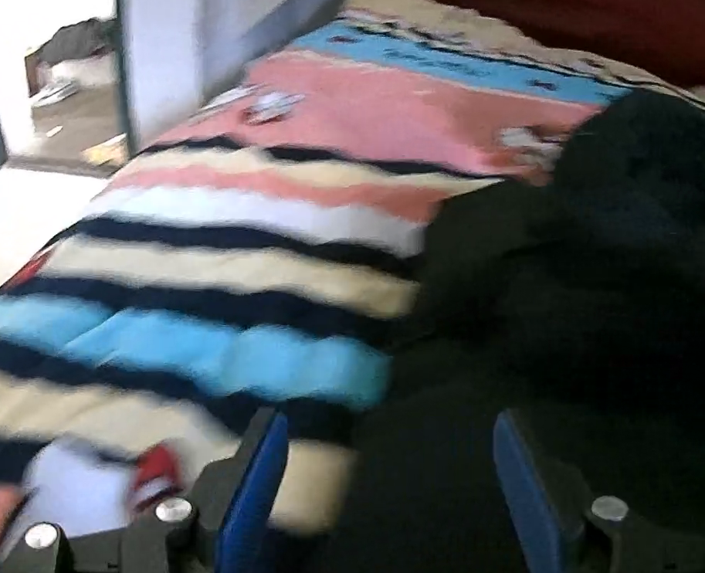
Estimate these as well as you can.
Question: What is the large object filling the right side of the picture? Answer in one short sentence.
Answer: It is a dark, nearly black piece of fabric that looks like a jacket.

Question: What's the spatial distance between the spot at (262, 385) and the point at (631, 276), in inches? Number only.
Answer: 9.1

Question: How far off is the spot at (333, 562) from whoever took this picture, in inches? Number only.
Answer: 6.7

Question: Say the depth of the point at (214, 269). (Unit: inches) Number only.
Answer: 14.5

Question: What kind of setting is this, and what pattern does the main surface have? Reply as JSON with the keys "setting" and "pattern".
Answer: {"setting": "a room with a bed, beside an open doorway", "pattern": "multicoloured stripes"}

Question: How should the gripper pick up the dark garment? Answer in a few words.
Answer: Pinch a raised fold and lift slowly.

